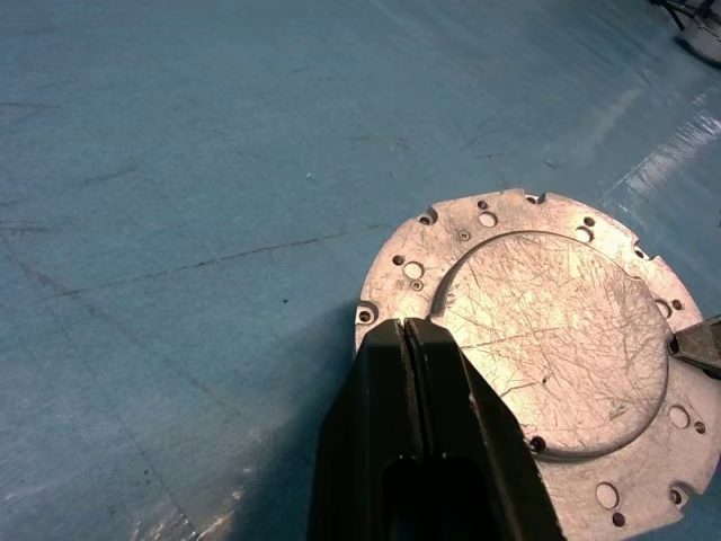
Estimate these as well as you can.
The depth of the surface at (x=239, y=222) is 15.9 cm.
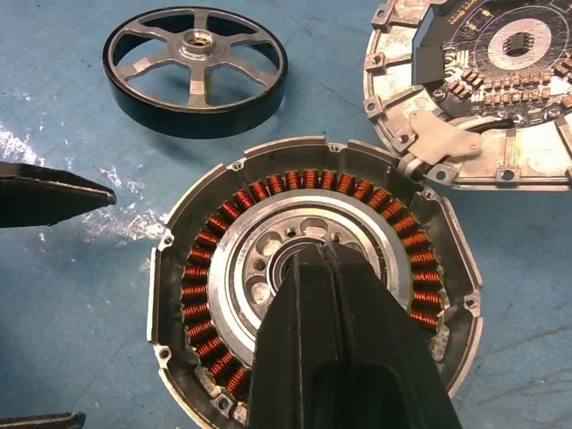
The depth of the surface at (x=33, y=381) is 13.2 cm.
